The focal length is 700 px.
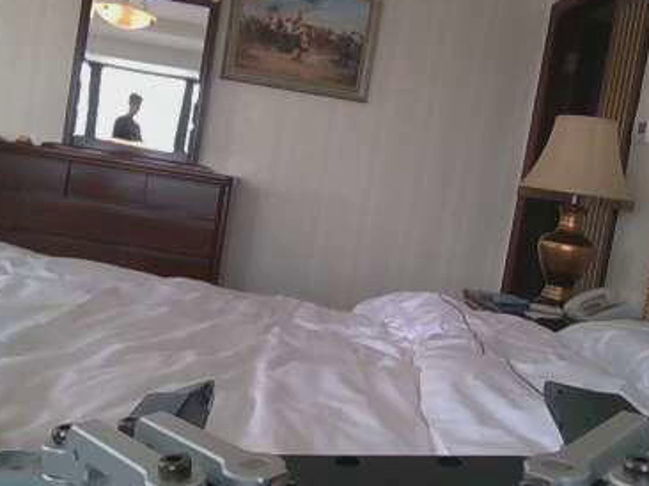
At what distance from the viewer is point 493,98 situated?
3.82m

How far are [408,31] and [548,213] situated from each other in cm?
125.9

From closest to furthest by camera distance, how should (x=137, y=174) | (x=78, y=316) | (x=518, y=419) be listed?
(x=518, y=419)
(x=78, y=316)
(x=137, y=174)

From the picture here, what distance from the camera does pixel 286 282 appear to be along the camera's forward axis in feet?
12.62

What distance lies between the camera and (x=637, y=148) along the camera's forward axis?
8.627 feet

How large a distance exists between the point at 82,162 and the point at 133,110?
541 mm

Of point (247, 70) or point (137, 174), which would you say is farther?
point (247, 70)

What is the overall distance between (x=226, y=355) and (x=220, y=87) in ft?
9.07

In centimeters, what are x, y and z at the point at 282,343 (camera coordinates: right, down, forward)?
(-8.0, 19.4, 135.3)

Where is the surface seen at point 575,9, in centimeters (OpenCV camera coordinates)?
(128.5, -119.6, 348.0)

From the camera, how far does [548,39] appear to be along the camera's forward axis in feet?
12.18

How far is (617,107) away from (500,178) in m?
1.10

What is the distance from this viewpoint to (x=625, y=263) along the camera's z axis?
259.0 centimetres

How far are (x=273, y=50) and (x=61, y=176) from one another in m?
1.28

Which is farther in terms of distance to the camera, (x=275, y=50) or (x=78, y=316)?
(x=275, y=50)

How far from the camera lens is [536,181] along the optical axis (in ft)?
8.42

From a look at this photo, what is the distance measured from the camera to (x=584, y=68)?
11.828 feet

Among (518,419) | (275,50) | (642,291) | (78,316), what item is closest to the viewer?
(518,419)

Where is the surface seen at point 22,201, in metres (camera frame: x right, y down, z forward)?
(-1.398, -0.195, 3.251)

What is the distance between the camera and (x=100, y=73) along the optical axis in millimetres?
3641

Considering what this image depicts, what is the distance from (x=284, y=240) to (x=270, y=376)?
274.5 cm

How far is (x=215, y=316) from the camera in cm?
149.4

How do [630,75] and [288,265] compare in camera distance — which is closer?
[630,75]
